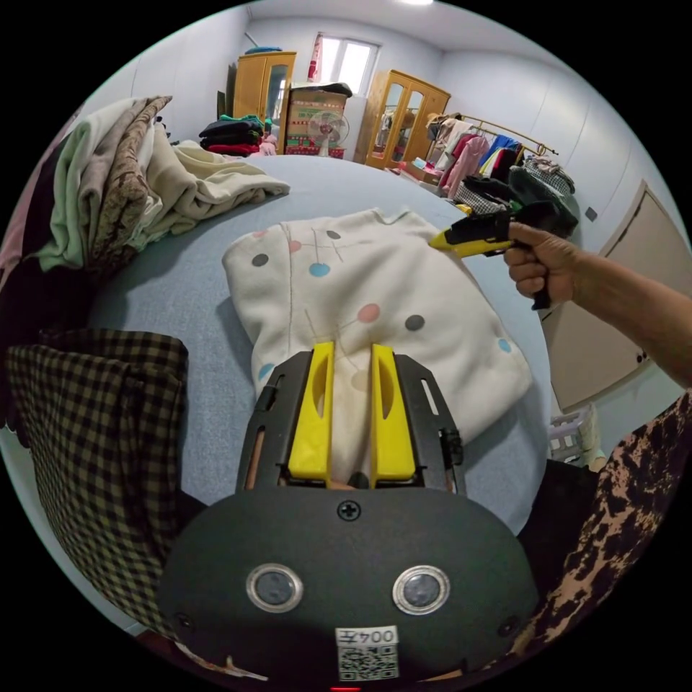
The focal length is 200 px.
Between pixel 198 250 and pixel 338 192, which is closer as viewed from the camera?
pixel 198 250

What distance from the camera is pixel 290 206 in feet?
1.192

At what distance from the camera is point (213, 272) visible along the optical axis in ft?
0.789

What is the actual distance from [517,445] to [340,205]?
56.4 centimetres

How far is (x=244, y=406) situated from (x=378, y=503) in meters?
0.161

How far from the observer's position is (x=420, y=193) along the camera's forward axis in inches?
23.69

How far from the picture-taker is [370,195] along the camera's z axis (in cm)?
47.0

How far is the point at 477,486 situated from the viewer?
169 millimetres

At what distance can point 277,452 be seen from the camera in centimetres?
6.5

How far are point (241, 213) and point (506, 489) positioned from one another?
2.090 feet

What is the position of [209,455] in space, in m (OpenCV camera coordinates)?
(-0.122, 0.090, 0.142)

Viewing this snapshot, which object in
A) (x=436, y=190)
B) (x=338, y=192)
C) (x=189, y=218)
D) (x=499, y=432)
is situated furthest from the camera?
(x=436, y=190)

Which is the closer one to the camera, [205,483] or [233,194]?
[205,483]

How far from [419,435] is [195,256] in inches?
14.87

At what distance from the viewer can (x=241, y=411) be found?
0.167 metres

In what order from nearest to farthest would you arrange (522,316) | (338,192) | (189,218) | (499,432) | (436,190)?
(499,432), (189,218), (522,316), (338,192), (436,190)

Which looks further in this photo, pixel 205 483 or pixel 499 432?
pixel 499 432

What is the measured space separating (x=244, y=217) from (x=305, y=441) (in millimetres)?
438

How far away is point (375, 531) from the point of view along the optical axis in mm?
41

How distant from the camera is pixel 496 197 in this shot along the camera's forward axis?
102.9cm

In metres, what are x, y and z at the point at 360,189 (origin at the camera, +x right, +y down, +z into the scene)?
(0.038, -0.486, 0.489)

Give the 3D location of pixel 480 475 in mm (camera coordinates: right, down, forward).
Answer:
(149, 138, 175)

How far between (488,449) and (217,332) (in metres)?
0.342
